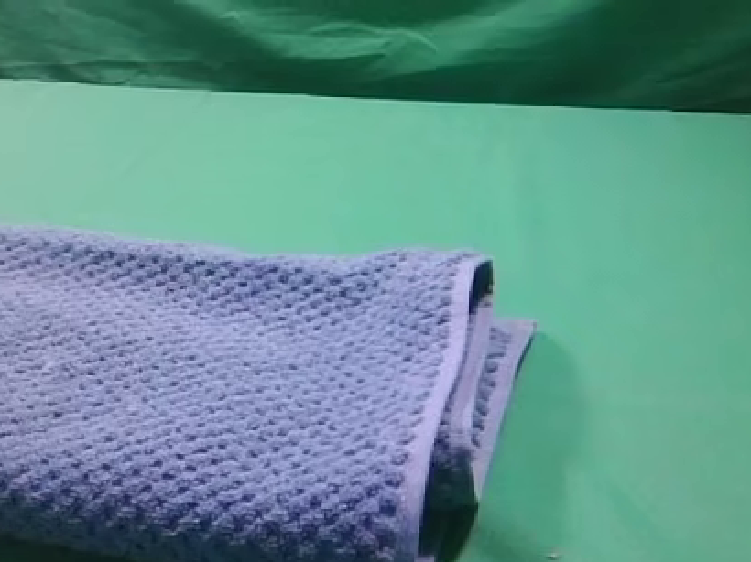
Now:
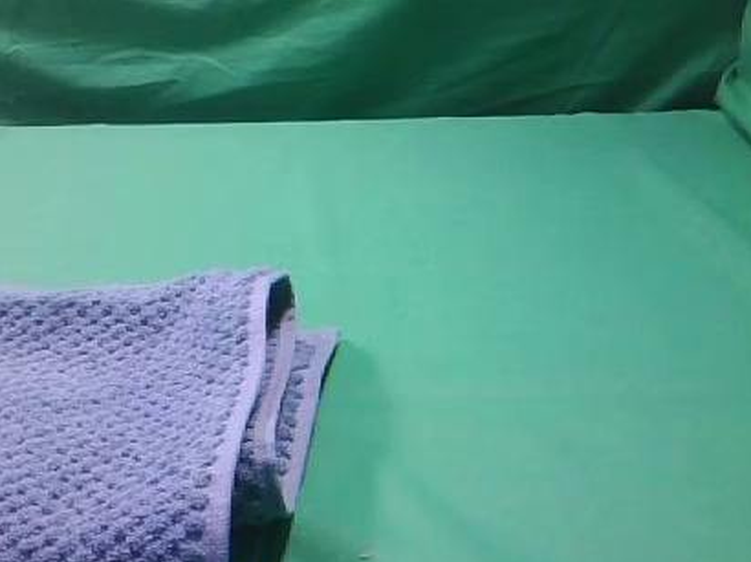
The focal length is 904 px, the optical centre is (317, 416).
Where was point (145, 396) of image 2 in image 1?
[340, 367]
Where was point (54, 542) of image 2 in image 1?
[251, 498]
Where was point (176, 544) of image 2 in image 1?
[369, 517]
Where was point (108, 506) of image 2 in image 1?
[304, 470]
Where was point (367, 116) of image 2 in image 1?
[574, 103]
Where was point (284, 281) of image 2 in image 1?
[487, 265]
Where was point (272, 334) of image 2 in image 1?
[470, 318]
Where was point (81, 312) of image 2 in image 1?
[283, 278]
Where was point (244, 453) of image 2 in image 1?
[440, 435]
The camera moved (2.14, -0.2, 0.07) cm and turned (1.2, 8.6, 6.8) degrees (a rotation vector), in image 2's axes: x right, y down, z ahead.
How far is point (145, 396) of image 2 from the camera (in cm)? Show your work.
Match in image 1: (340, 367)
Lens distortion: small
Without the rotation = (340, 367) rotated by (-1.2, -8.6, -6.8) degrees = (199, 391)
Parallax in x = 199 - 145 = 54 px
Pixels from centre = 199 - 317 = -118 px
Depth = (focal length × move right - pixels from centre × move ahead) / parallax = (904 × 2.14 - (-118) × 0.07) / 54 = (1934.56 - (-8.26)) / 54 = 1942.82 / 54 = 36.0 cm
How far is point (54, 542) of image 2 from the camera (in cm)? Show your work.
Match in image 1: (251, 498)
Lens distortion: small
Without the rotation = (251, 498) rotated by (-1.2, -8.6, -6.8) degrees = (124, 535)
Parallax in x = 124 - 54 = 70 px
Pixels from centre = 124 - 317 = -193 px
Depth = (focal length × move right - pixels from centre × move ahead) / parallax = (904 × 2.14 - (-193) × 0.07) / 70 = (1934.56 - (-13.51)) / 70 = 1948.07 / 70 = 27.8 cm
